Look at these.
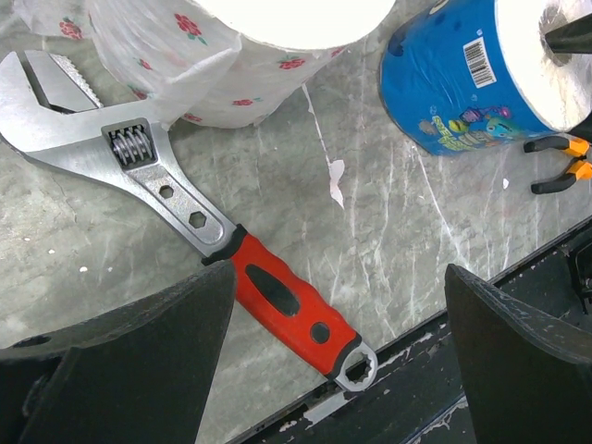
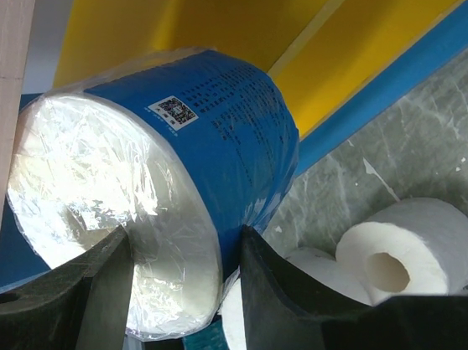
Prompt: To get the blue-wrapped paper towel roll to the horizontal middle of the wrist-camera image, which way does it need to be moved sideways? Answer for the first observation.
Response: left

